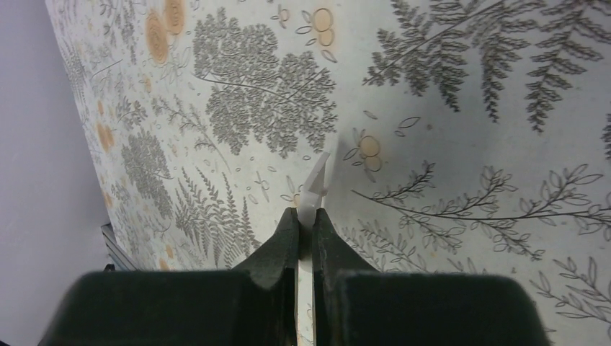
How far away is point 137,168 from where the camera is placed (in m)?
0.380

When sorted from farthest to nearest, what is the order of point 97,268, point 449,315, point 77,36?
point 97,268 > point 77,36 > point 449,315

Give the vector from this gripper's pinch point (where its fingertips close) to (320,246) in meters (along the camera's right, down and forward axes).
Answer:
(0.005, 0.003, -0.055)

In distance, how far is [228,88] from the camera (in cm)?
20.0

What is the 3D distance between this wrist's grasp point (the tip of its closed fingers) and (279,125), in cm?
5.7

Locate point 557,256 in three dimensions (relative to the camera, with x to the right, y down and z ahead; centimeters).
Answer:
(8.1, 2.6, 10.0)

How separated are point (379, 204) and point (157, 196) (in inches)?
11.69

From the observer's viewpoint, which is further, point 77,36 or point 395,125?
point 77,36

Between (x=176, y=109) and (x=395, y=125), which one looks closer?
(x=395, y=125)

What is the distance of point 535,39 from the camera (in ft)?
0.292

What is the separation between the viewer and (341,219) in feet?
0.534

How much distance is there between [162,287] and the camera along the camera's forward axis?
33 mm

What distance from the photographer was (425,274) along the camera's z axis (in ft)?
0.110

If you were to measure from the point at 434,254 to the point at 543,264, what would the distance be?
0.124ft

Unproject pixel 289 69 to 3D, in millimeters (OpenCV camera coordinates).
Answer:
(-10, -55, 159)

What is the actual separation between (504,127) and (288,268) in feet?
0.270

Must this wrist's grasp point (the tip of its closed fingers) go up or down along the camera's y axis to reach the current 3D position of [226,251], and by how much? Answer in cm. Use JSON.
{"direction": "down", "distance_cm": 4.7}

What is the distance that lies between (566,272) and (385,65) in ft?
0.311

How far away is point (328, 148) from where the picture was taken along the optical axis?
15.6 centimetres

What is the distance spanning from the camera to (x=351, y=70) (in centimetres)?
13.4

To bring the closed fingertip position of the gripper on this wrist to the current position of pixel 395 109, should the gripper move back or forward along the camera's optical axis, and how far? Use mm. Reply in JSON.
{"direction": "back", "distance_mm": 24}

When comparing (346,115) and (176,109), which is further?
(176,109)

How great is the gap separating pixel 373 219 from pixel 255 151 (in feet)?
0.295

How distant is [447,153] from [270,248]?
0.241 feet

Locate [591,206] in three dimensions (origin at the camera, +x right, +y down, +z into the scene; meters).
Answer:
(0.084, 0.009, 0.091)

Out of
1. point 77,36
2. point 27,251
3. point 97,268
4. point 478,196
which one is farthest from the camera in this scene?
point 97,268

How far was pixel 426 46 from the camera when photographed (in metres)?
0.110
